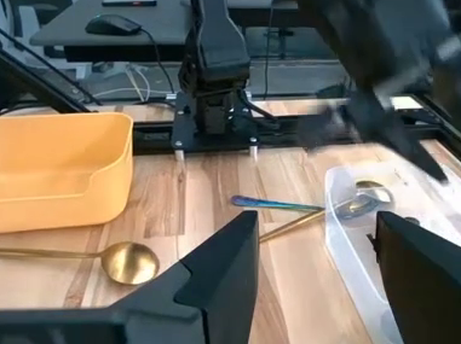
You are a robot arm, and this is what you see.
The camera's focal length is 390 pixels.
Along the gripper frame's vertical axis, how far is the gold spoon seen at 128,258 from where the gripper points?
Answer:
17.1 cm down
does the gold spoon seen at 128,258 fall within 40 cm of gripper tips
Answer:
yes
